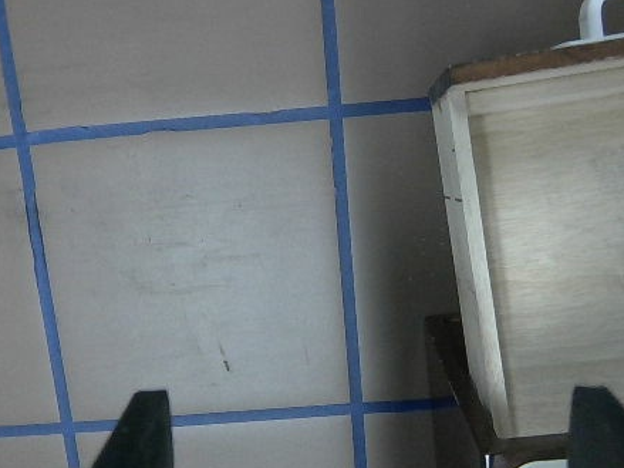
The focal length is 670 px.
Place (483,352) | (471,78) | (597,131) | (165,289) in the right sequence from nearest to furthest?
1. (471,78)
2. (483,352)
3. (597,131)
4. (165,289)

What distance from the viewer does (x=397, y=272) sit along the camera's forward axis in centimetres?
51.4

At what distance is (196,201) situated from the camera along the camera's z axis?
0.51 m

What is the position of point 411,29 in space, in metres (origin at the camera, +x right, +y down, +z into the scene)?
(0.072, -0.148, 0.481)

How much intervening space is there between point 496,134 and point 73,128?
1.025 feet

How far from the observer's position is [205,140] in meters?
0.50

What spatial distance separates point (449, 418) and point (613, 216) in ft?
0.52

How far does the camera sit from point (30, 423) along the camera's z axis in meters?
0.55

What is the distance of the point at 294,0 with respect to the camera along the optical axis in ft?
1.57

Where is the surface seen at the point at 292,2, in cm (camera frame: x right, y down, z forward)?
(-1.4, -16.7, 48.0)

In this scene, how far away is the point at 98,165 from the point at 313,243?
17.4 centimetres

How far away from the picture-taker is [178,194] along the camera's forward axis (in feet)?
1.67

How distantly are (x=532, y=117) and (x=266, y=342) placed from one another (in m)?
0.27

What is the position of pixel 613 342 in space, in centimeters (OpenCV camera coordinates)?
(17.6, 6.3, 38.6)

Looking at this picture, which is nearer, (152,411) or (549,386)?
(152,411)

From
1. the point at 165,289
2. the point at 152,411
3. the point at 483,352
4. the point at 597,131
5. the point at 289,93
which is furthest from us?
the point at 165,289

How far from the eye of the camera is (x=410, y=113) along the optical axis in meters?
0.49

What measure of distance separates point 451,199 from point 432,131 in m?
0.13

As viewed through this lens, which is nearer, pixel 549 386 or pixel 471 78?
pixel 471 78

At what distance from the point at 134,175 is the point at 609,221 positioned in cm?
33.4

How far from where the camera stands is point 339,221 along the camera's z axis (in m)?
0.51

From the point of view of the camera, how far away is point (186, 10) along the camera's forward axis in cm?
48.4

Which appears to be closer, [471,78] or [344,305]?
[471,78]
